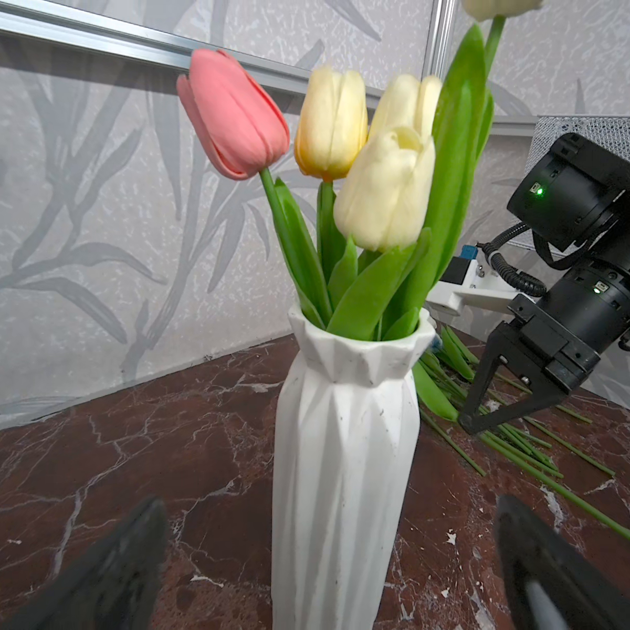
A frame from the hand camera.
Using a camera-centered coordinate system with x right, y down, z forward, where is the white ribbed vase, in cm?
(0.8, 4.2, 15.7)
